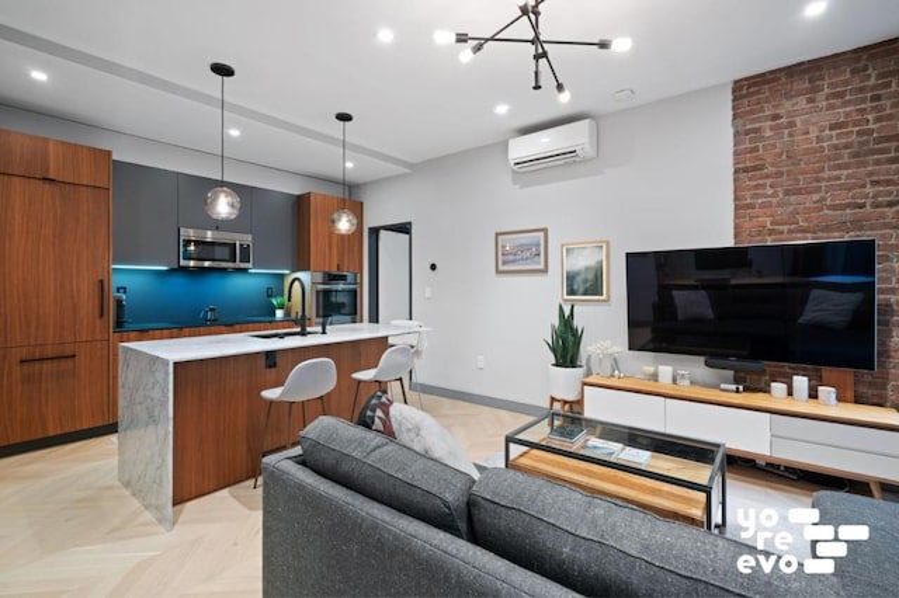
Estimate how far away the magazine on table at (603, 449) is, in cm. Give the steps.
Edges: (584, 444), (620, 452)
Actual size ≈ 19.1 cm
Size in pixels = √((620 − 584)² + (452 − 444)²) = 37 px
Focal length ≈ 420 px
Distance from the camera = focal length × actual size ÷ size in pixels = 420 × 19.1 ÷ 37 = 216.8 cm
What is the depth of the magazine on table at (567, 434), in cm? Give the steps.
Edges: (551, 429), (584, 436)
Actual size ≈ 18.6 cm
Size in pixels = √((584 − 551)² + (436 − 429)²) = 34 px
Distance from the camera = focal length × actual size ÷ size in pixels = 420 × 18.6 ÷ 34 = 229.8 cm
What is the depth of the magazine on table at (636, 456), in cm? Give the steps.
Edges: (620, 452), (651, 459)
Actual size ≈ 15.7 cm
Size in pixels = √((651 − 620)² + (459 − 452)²) = 32 px
Distance from the camera = focal length × actual size ÷ size in pixels = 420 × 15.7 ÷ 32 = 206.1 cm
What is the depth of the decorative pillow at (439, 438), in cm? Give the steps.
Edges: (392, 428), (479, 471)
Actual size ≈ 33.2 cm
Size in pixels = √((479 − 392)² + (471 − 428)²) = 97 px
Distance from the camera = focal length × actual size ÷ size in pixels = 420 × 33.2 ÷ 97 = 143.8 cm
